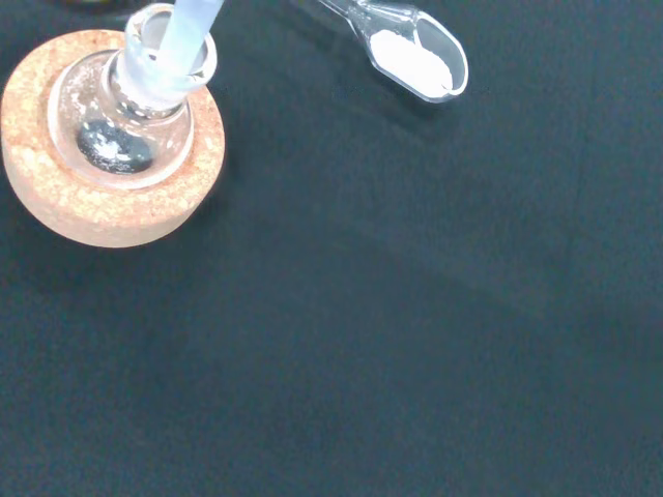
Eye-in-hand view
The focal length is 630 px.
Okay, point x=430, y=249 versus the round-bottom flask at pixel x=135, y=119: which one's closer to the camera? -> the round-bottom flask at pixel x=135, y=119
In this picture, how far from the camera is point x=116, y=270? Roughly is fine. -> 250 mm
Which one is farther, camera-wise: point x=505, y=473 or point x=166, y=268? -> point x=505, y=473
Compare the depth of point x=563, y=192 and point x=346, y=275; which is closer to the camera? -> point x=346, y=275
